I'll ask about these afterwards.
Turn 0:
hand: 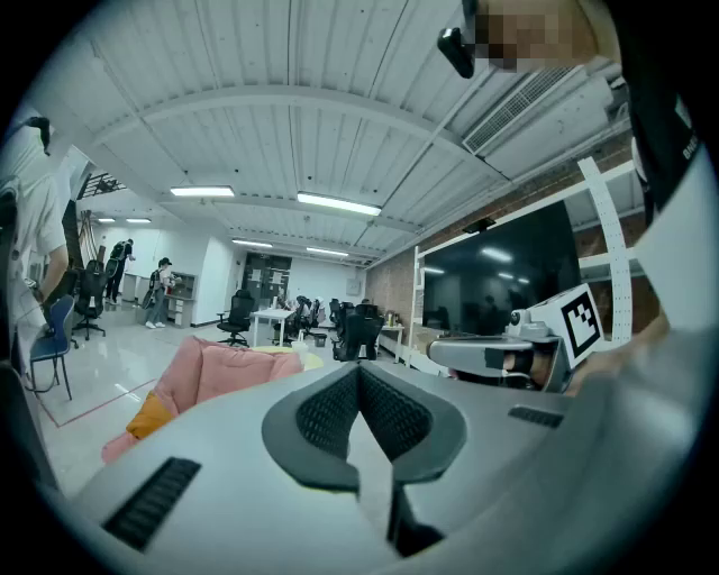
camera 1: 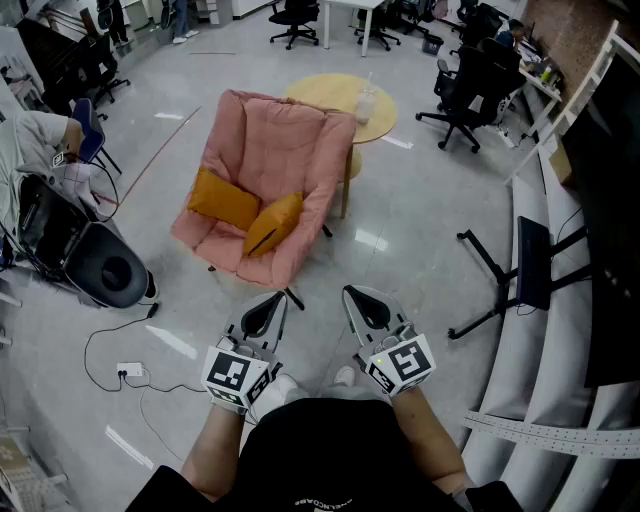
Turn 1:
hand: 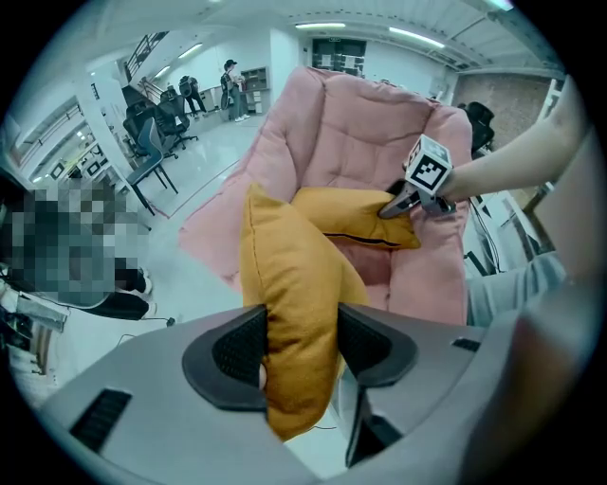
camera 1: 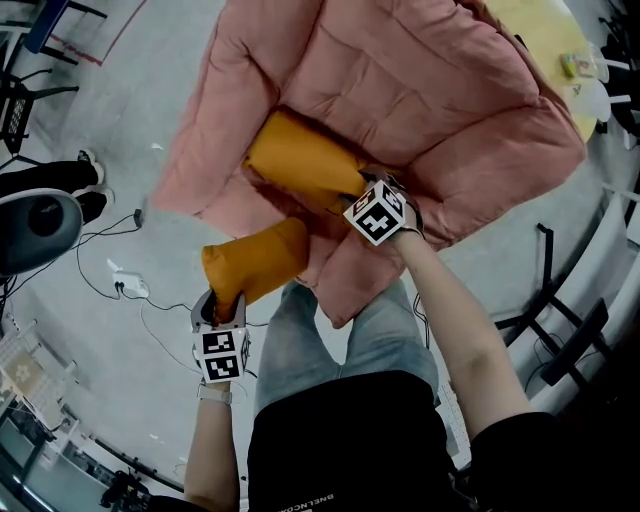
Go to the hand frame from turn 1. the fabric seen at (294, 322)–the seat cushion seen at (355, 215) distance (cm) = 31
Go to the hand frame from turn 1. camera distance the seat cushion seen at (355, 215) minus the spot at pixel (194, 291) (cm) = -38
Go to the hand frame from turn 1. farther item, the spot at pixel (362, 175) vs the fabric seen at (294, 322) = spot at pixel (362, 175)
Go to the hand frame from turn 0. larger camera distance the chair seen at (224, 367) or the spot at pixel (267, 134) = spot at pixel (267, 134)
